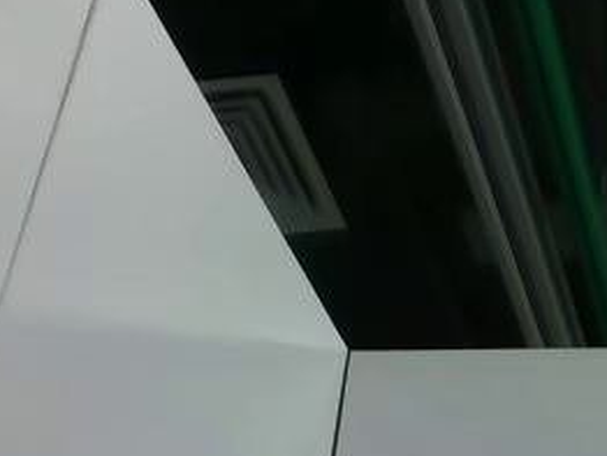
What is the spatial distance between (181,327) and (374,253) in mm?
2632

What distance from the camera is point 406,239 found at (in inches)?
132.76

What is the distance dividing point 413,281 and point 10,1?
2.855m

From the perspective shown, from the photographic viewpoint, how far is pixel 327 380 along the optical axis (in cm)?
102.0

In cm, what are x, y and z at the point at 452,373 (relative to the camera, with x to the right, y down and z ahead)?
(11.0, 10.8, 103.6)

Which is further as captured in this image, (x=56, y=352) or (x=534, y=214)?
(x=534, y=214)

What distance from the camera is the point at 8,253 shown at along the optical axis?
643 millimetres

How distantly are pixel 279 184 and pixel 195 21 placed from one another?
46.5 centimetres

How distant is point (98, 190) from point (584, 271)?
269.5cm

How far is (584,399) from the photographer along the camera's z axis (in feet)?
3.269

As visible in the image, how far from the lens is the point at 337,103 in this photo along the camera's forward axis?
10.039 feet

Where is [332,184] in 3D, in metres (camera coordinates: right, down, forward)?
(0.066, -0.101, 3.247)

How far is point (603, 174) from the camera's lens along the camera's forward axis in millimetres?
3336

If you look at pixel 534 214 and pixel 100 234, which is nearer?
pixel 100 234

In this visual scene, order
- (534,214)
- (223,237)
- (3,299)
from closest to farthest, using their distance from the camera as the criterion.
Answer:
1. (3,299)
2. (223,237)
3. (534,214)

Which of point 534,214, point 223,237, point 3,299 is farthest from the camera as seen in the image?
point 534,214

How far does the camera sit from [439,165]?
3177 mm

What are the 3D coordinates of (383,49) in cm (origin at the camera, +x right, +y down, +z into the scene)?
(16.5, -36.6, 294.0)

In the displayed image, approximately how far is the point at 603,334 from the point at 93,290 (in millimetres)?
2894

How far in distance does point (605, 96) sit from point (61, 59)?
104.15 inches

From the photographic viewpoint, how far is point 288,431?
3.074 ft

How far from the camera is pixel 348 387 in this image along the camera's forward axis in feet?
3.433
